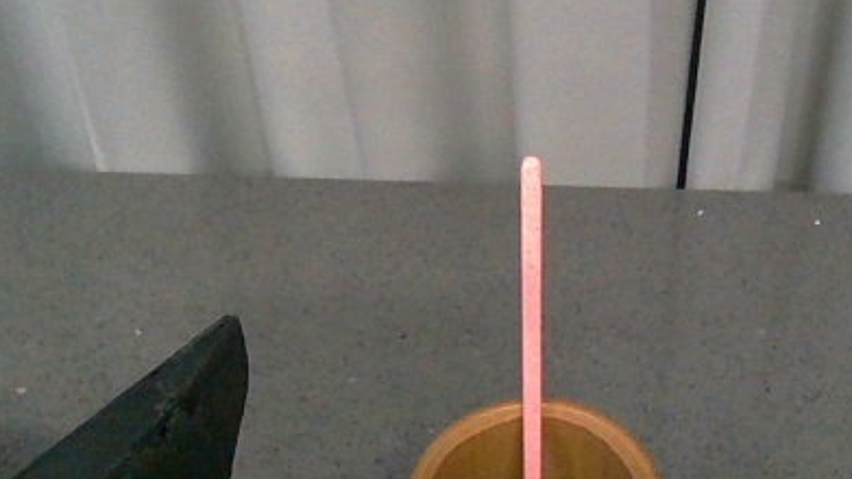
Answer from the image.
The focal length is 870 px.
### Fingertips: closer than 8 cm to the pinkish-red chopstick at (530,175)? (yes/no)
no

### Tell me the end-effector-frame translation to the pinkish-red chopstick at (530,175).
left: 0.3 cm, down: 8.1 cm, forward: 16.7 cm

